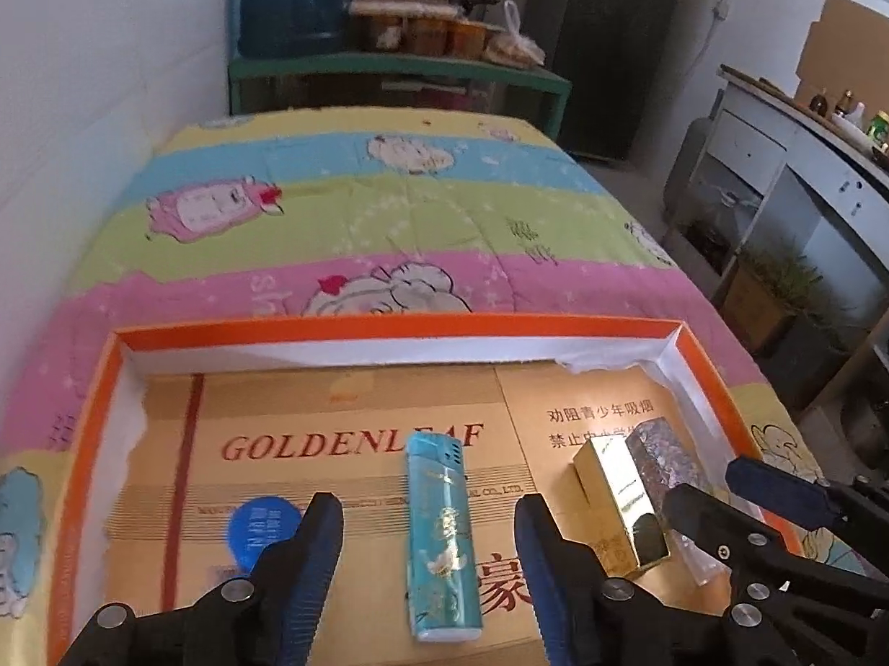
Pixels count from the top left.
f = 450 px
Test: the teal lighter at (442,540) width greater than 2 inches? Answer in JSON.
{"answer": false}

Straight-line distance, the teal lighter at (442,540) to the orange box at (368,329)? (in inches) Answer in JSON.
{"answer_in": 3.9}

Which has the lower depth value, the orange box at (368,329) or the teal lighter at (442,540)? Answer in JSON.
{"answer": "teal lighter"}

